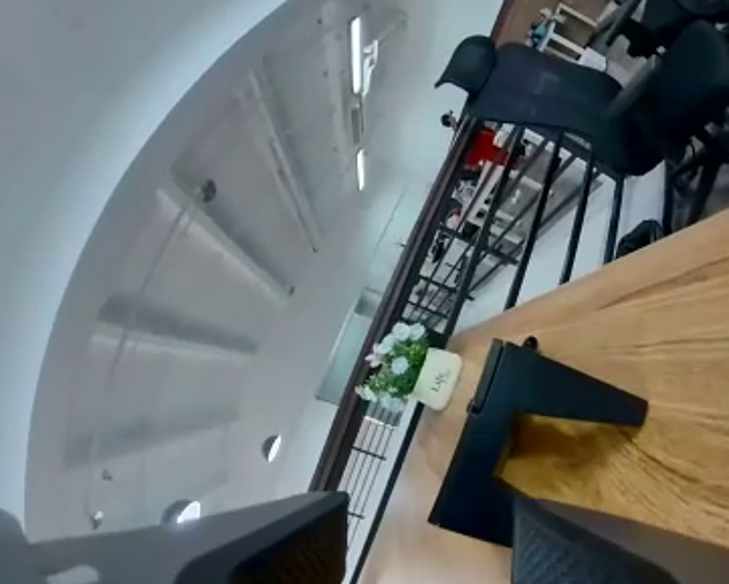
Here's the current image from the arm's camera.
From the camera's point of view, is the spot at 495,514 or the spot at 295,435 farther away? the spot at 295,435
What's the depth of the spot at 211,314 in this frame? approximately 449 cm
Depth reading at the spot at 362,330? approximately 593 cm
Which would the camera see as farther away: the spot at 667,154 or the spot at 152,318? the spot at 152,318
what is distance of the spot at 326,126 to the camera approximately 484 cm
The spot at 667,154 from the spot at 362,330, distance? approximately 551 cm
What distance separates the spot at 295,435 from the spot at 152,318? approximately 345 cm
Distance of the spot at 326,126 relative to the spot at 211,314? approximately 335 cm
